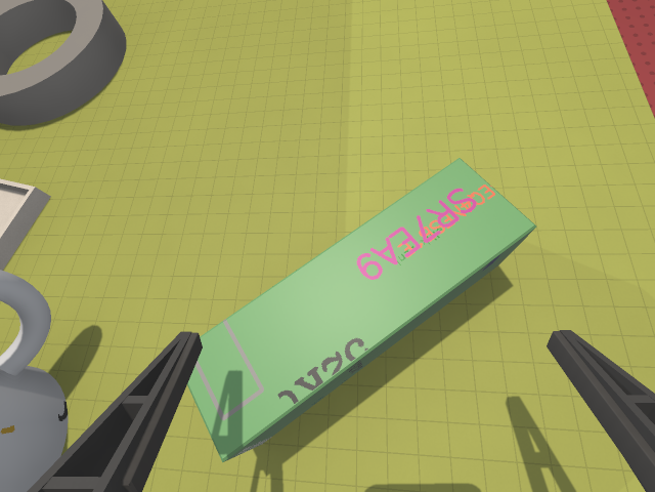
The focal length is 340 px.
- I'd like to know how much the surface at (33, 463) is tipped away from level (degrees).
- Roughly 86°
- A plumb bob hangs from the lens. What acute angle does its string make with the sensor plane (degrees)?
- Roughly 66°
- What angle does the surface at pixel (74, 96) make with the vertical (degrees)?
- Roughly 0°
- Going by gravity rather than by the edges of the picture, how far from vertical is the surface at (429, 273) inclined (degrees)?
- Roughly 90°
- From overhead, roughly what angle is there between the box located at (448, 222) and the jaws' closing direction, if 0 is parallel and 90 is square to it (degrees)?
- Roughly 34°
